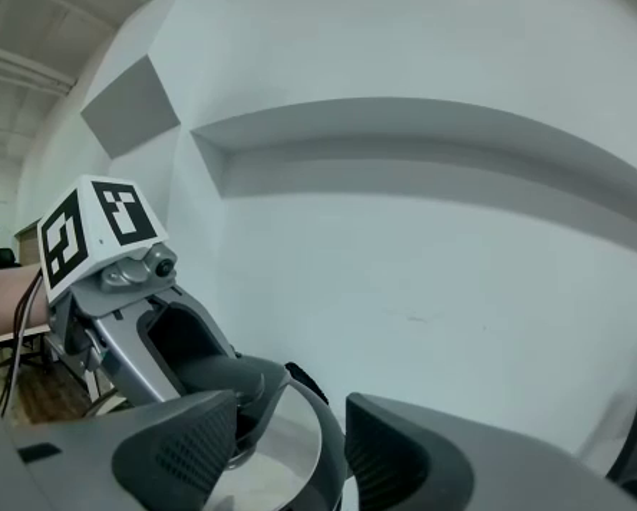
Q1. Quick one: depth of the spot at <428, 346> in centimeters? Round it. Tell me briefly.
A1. I'd say 47 cm.

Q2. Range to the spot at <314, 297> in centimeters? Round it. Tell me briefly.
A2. 54 cm or so.

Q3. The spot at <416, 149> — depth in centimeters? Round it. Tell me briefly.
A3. Roughly 51 cm.

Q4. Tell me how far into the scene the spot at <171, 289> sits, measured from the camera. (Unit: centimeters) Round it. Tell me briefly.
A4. It's roughly 17 cm from the lens.

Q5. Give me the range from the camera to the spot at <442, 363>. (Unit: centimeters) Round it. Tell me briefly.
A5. About 46 cm.

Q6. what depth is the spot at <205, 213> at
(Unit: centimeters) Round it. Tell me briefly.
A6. That's 57 cm.

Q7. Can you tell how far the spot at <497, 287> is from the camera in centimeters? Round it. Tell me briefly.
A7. Estimated at 44 cm.

